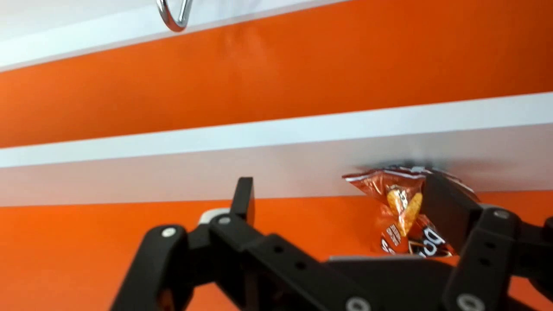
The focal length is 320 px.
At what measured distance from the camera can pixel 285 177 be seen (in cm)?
39.0

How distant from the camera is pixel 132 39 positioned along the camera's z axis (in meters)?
0.772

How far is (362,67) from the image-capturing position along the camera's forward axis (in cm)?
55.4

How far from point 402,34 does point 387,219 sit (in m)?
0.371

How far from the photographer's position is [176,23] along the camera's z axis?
0.522m

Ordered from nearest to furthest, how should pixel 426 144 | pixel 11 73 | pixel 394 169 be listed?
pixel 426 144, pixel 394 169, pixel 11 73

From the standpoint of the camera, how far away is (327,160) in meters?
0.330

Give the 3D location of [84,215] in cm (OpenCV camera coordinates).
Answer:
(-36.6, 12.0, 59.4)

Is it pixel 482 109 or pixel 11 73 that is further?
pixel 11 73

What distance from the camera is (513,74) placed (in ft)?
1.560

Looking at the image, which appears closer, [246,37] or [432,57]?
[432,57]

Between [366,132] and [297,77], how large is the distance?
33.7 centimetres

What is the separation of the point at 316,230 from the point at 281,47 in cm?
36.8

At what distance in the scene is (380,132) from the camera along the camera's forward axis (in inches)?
10.74

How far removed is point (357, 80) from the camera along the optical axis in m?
0.547

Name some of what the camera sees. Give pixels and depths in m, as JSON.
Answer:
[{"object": "orange packet", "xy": [399, 205], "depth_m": 0.307}, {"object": "shelf", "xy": [173, 168], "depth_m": 0.376}]

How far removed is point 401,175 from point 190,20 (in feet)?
1.971

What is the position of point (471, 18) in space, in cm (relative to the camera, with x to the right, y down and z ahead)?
(32.3, -22.5, 53.1)
